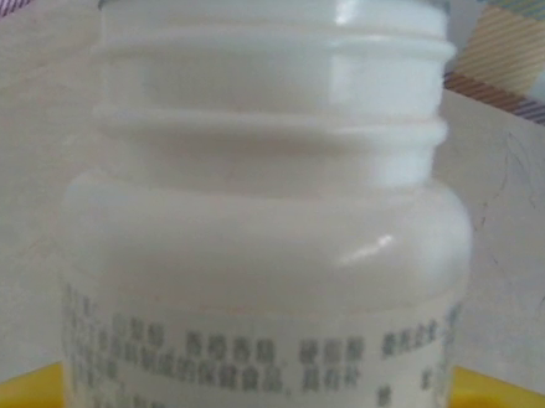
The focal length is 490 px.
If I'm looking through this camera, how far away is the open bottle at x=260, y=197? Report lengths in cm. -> 4.8 cm, roughly.
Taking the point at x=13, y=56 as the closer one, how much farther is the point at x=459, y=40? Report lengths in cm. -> By about 11.4 cm.
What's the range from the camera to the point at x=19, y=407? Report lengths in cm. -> It's roughly 6.7 cm from the lens.
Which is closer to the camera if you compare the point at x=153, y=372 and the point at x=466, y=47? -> The point at x=153, y=372 is closer.
